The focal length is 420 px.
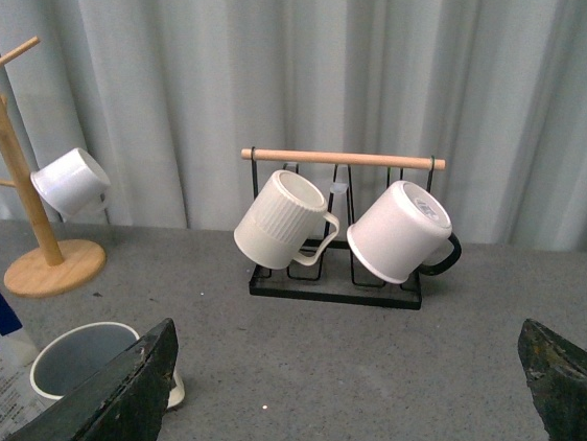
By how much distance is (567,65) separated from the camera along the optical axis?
0.559 metres

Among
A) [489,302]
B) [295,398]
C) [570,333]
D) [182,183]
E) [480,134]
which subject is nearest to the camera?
[295,398]

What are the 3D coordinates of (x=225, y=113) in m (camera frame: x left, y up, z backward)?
(0.098, 0.154, -0.608)

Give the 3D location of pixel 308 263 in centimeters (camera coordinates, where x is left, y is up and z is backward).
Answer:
(-1.9, -5.5, -52.8)

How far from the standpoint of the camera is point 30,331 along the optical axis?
506 mm

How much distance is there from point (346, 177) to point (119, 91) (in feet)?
1.113

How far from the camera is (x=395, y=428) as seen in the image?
0.377m

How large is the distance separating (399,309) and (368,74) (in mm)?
330

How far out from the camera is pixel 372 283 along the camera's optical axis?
1.849 feet

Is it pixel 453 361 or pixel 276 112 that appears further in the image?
pixel 276 112

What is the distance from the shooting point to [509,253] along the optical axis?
641mm

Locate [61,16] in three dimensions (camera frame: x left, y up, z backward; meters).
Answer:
(0.320, 0.281, -0.588)

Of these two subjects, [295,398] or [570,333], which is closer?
[295,398]

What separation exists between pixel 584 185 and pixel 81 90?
75.8cm

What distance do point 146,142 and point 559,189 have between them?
0.631 metres

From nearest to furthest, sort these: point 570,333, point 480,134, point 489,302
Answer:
point 570,333, point 489,302, point 480,134

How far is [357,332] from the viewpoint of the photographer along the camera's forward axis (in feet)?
1.605

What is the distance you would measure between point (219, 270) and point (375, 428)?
319mm

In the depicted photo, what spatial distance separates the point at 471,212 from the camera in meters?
0.664

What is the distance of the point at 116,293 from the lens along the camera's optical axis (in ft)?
1.862

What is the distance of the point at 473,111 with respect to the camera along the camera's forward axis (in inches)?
23.82

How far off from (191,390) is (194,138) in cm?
37.9

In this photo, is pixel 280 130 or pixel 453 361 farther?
pixel 280 130
